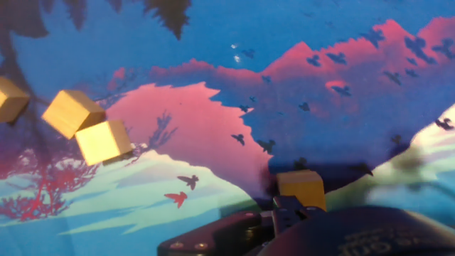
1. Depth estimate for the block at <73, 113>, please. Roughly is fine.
It's roughly 28 centimetres from the lens.
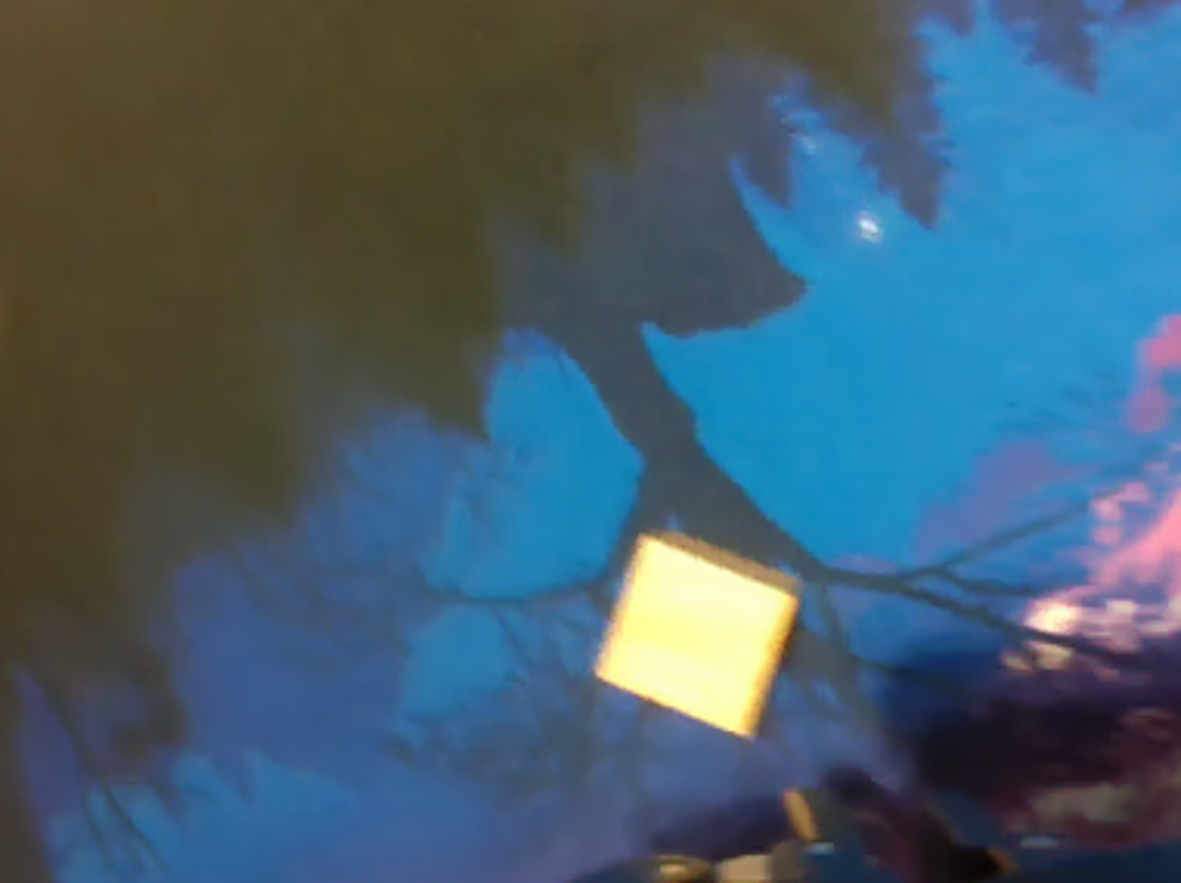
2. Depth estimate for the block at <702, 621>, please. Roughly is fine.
It's roughly 27 centimetres from the lens.
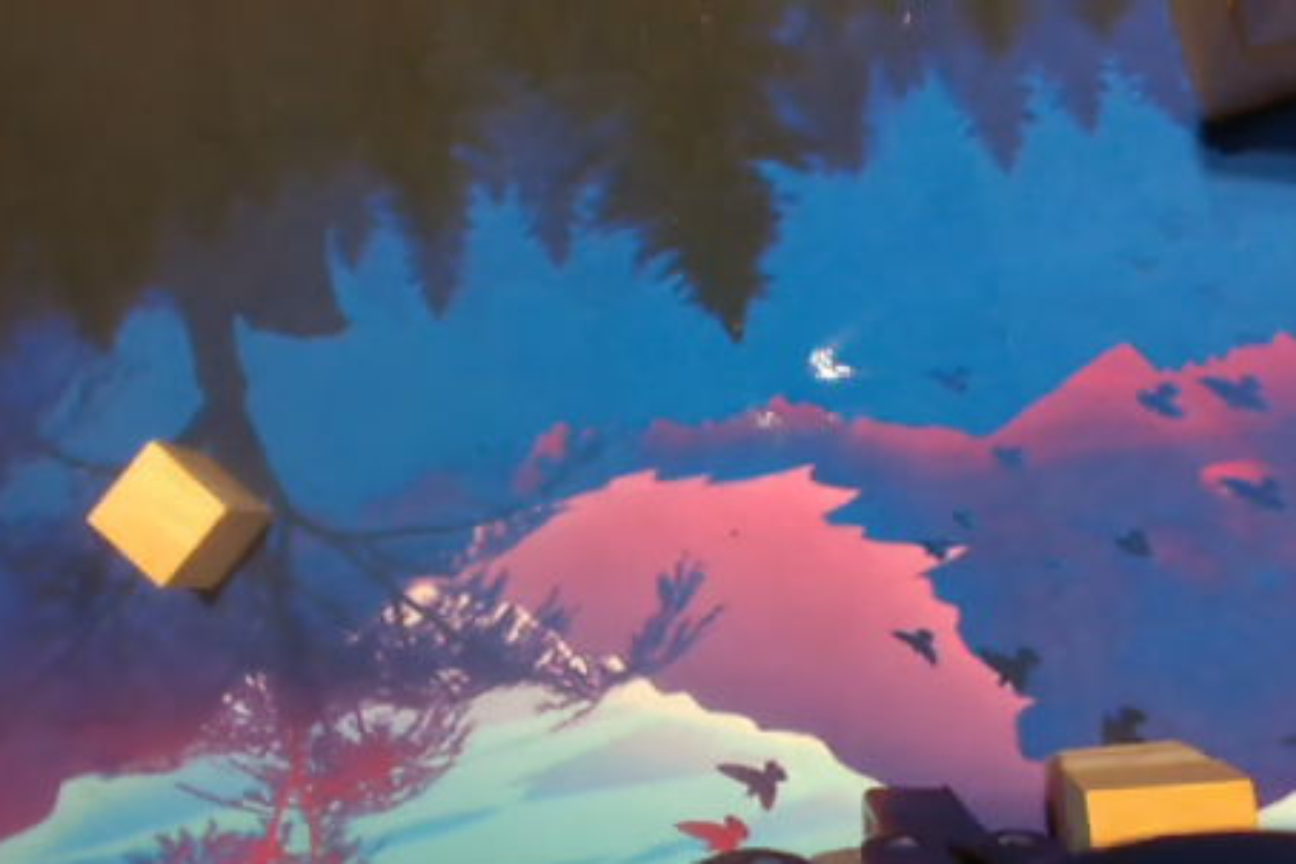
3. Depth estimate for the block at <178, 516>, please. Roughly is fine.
It's roughly 36 centimetres from the lens.
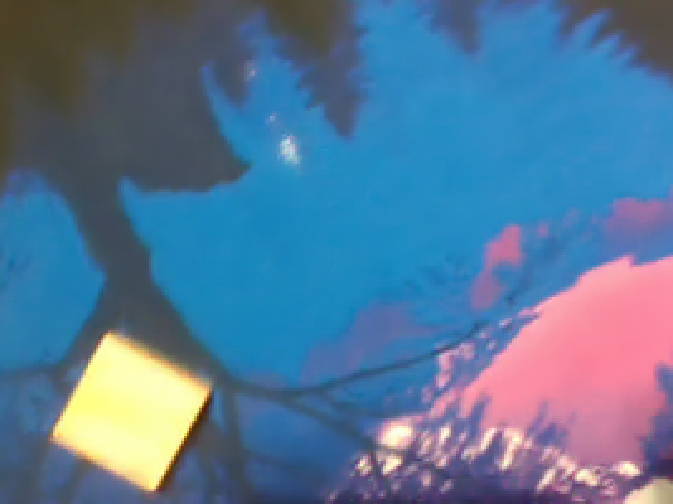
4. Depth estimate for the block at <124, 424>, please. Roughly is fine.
It's roughly 29 centimetres from the lens.
